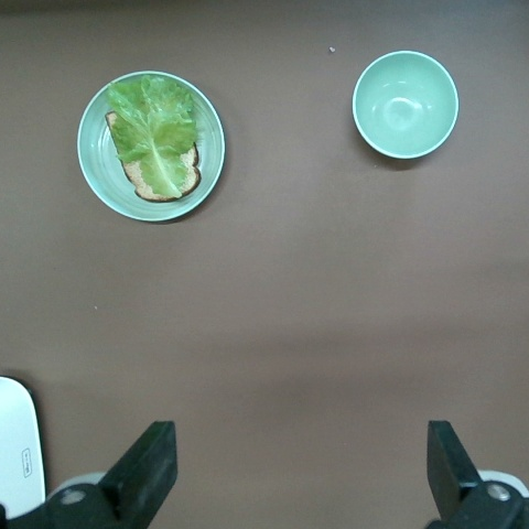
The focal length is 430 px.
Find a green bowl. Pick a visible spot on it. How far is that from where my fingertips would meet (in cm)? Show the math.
Where the fingertips would meet: pixel (302, 430), depth ≈ 16.4 cm
Green bowl: pixel (406, 98), depth ≈ 58.0 cm
Forward = object depth - fingertip depth = 58.0 - 16.4 = 41.6 cm
Right of the fingertips ≈ 11.4 cm
Down from the fingertips ≈ -29.5 cm
Distance = √(forward² + right² + down²) = √(41.6² + 11.4² + (-29.5)²) = 52.3 cm
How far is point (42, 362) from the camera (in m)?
0.62
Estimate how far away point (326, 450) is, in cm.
62.6
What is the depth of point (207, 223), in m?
0.60
